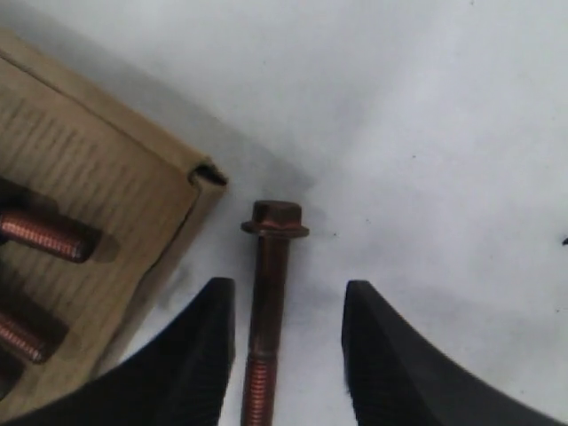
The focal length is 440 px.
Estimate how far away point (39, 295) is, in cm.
14.1
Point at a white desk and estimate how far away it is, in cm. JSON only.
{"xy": [426, 133], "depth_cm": 14.0}
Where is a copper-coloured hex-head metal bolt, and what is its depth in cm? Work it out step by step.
Location: (268, 302)
Edges: (274, 394), (275, 201)
Size in pixels = √((275 − 274)² + (394 − 201)²) = 193 px
Physical size ≈ 5.9 cm
Depth = focal length × physical size / size in pixels = 440 × 5.9 / 193 = 13.5 cm
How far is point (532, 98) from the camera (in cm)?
13.9
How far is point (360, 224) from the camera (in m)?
0.140
